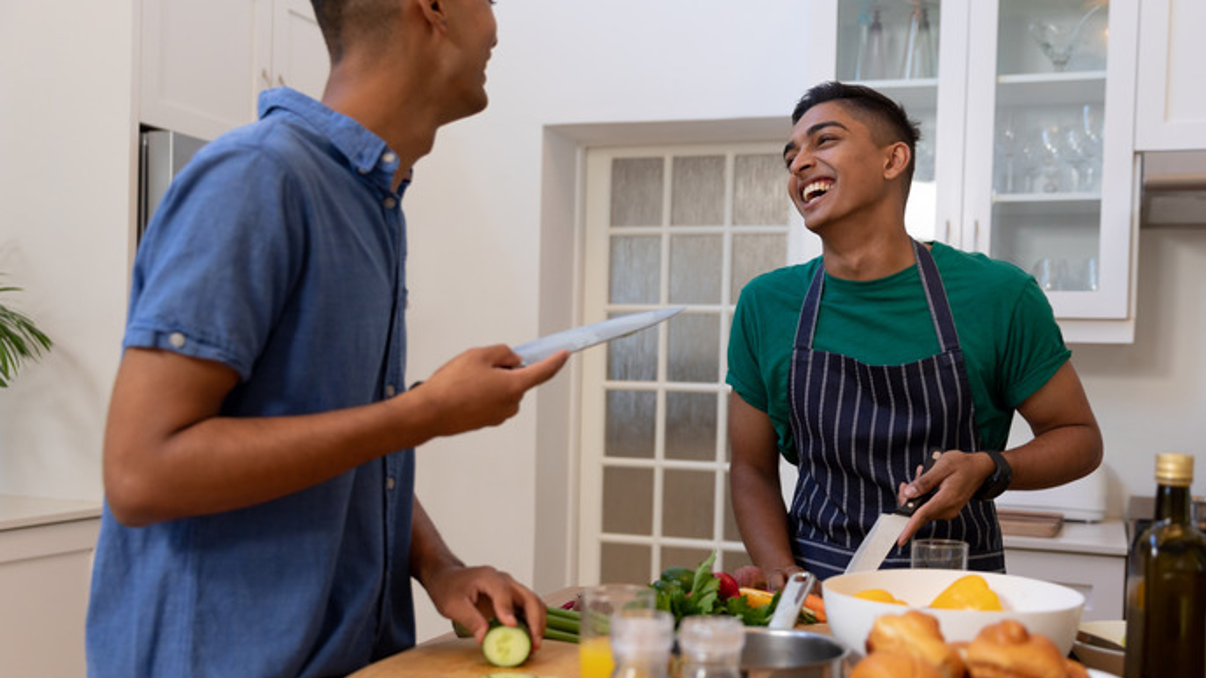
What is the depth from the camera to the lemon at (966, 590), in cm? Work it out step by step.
Edge pixels: (929, 604), (1003, 606)
True span parallel to the image plane ≈ 7.3 cm
Span in pixels = √((1003 − 929)² + (606 − 604)²) = 74 px
Focal length ≈ 1230 px
Distance = focal length × true span / span in pixels = 1230 × 7.3 / 74 = 121.3 cm
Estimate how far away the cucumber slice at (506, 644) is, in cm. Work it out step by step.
Edge pixels: (481, 646), (532, 646)
True span parallel to the image plane ≈ 5.5 cm
Span in pixels = 532 − 481 = 51 px
Distance = focal length × true span / span in pixels = 1230 × 5.5 / 51 = 132.6 cm
